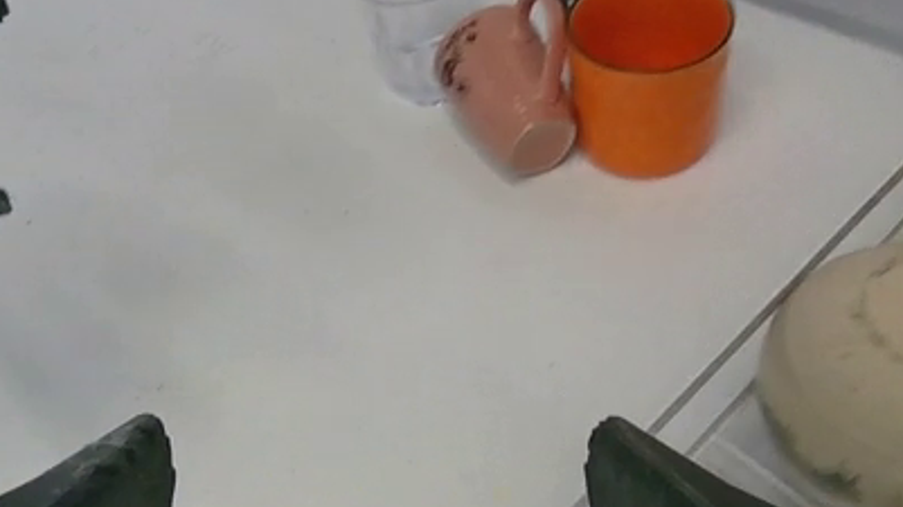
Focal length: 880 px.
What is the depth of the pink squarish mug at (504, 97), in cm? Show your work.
Real span ~ 9.9 cm
Opposite edges: (496, 6), (512, 170)
Span in pixels = sqrt((512 - 496)**2 + (170 - 6)**2) = 165 px
Distance = focal length * real span / span in pixels = 880 * 9.9 / 165 = 52.8 cm
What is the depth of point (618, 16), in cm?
50.6
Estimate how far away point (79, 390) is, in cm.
52.4
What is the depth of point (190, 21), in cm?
71.0
